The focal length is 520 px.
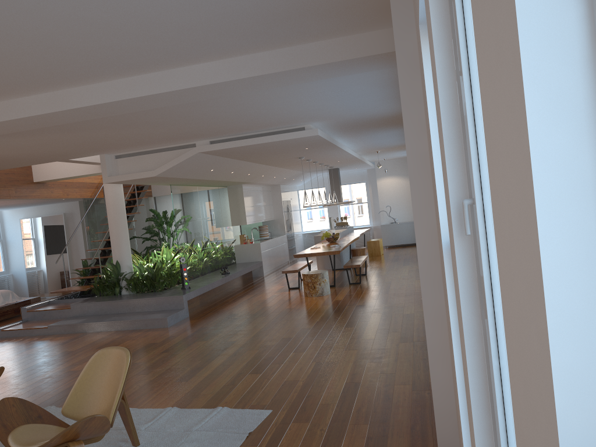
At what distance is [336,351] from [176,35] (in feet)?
11.6

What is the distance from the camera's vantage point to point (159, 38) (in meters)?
3.47

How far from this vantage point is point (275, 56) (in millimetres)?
3998

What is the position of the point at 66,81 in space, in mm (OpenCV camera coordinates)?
(-1879, -1156, 4193)

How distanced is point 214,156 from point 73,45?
4813 mm

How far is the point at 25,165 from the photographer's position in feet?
26.7

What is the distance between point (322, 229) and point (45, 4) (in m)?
14.8

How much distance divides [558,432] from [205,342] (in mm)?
6430

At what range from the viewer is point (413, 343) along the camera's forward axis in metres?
5.44

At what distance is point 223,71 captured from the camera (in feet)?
13.5

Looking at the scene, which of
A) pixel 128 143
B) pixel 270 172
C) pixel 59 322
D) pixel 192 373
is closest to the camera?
pixel 192 373

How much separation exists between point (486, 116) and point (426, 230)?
2488 millimetres

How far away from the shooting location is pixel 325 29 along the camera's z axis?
3.67 meters

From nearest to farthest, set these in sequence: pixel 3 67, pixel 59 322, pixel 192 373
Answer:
pixel 3 67
pixel 192 373
pixel 59 322

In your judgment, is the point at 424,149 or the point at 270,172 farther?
the point at 270,172

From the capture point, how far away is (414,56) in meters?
2.96

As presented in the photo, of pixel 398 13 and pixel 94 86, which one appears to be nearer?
pixel 398 13

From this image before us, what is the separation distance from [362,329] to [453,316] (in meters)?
3.96

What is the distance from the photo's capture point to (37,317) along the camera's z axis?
8922mm

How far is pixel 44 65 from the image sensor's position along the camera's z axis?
3.75m

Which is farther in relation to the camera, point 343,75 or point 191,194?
point 191,194

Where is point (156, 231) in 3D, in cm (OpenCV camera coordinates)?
(-345, 19, 1256)

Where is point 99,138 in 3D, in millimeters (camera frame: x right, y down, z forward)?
(-2486, -1067, 6456)
